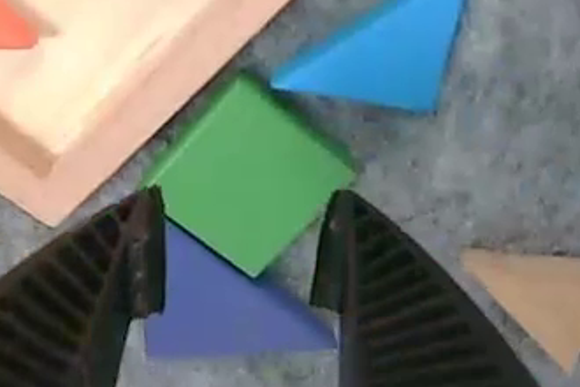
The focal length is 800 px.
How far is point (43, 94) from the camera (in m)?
0.180
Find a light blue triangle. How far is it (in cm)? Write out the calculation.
Location: (387, 46)
Edges: (368, 13), (430, 110)
Apparent size = sqrt((430 - 368)**2 + (110 - 13)**2) = 115 px
True size ~ 2.5 cm
Distance = focal length * true size / apparent size = 800 * 2.5 / 115 = 17.4 cm
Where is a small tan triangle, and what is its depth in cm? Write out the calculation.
Location: (547, 296)
Edges: (510, 317), (571, 257)
Apparent size = sqrt((571 - 510)**2 + (317 - 257)**2) = 86 px
True size ~ 2.2 cm
Distance = focal length * true size / apparent size = 800 * 2.2 / 86 = 20.5 cm
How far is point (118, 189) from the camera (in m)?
0.192
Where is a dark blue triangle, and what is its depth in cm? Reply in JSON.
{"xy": [231, 310], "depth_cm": 19.4}
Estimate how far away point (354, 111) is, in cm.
18.3
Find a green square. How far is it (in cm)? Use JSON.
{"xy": [250, 173], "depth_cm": 18.0}
